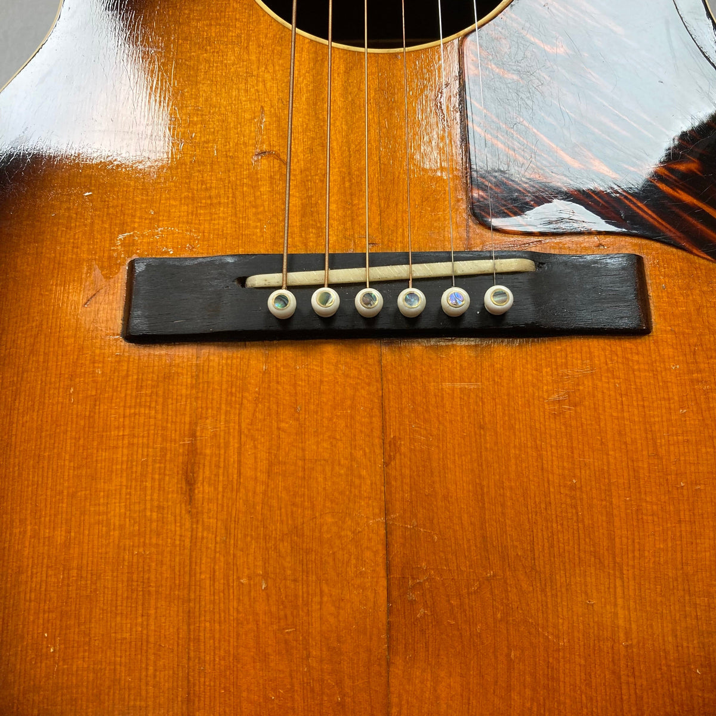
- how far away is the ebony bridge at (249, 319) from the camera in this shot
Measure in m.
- The camera is 0.259 metres from the ebony bridge at (249, 319).
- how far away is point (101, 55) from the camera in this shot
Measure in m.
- The camera is 0.296 metres from point (101, 55).
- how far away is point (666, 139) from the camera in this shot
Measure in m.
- The camera is 0.284 metres from point (666, 139).
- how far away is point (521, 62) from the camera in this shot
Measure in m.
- The camera is 0.293 metres from point (521, 62).
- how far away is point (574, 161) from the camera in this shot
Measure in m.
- The camera is 0.282 metres from point (574, 161).
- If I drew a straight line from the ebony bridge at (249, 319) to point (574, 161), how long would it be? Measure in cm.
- It comes to 12.3 centimetres.
